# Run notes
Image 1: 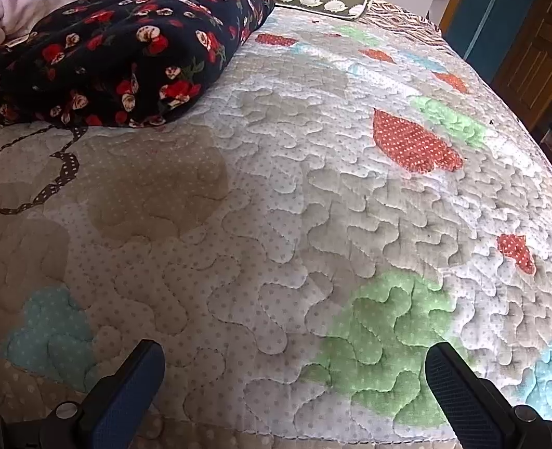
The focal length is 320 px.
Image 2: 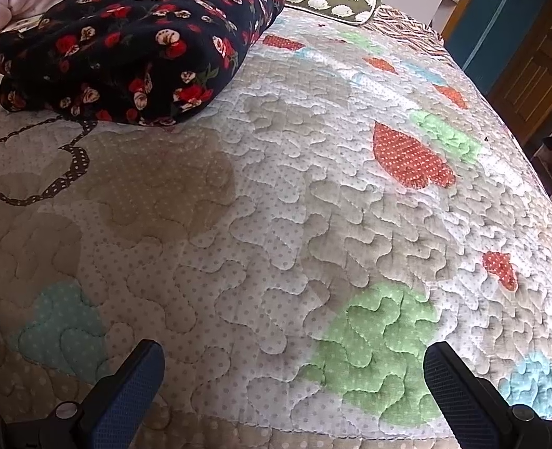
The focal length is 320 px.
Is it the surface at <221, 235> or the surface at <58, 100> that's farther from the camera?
surface at <58, 100>

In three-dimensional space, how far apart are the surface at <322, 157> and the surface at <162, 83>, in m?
0.133

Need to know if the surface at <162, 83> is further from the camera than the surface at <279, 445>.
Yes

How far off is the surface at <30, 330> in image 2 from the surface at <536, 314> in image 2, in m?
0.356

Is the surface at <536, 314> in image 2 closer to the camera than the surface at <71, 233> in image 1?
No

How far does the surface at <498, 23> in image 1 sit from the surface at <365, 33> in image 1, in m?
2.805

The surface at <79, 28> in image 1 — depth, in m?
0.176

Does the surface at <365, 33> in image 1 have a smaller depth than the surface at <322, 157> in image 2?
No

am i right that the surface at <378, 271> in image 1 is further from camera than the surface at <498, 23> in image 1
No

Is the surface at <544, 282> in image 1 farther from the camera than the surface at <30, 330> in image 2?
Yes

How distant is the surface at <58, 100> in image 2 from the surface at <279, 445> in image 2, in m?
0.287

